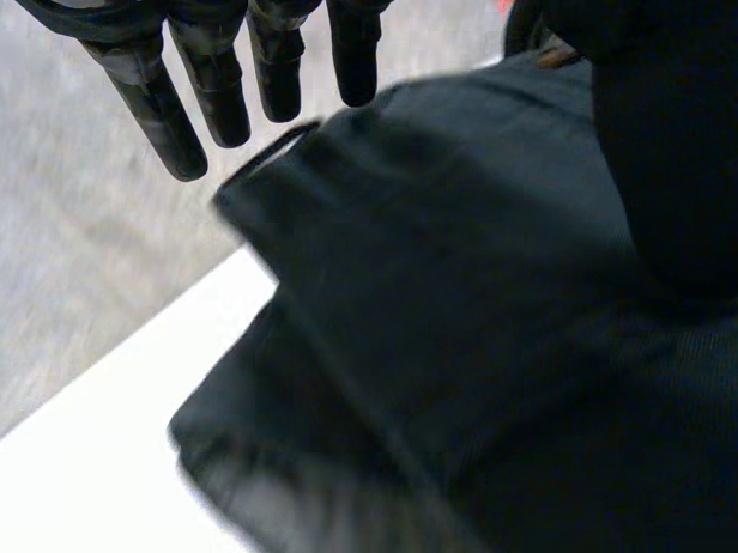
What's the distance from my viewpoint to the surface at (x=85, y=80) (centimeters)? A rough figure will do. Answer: 51 cm
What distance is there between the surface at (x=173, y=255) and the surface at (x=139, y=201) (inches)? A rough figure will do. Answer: 3 in
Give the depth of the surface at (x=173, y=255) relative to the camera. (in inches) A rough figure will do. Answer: 22 in
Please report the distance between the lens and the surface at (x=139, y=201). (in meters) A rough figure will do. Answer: 0.54 m
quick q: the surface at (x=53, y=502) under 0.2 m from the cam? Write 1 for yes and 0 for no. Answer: 0
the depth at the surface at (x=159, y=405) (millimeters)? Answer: 317 mm
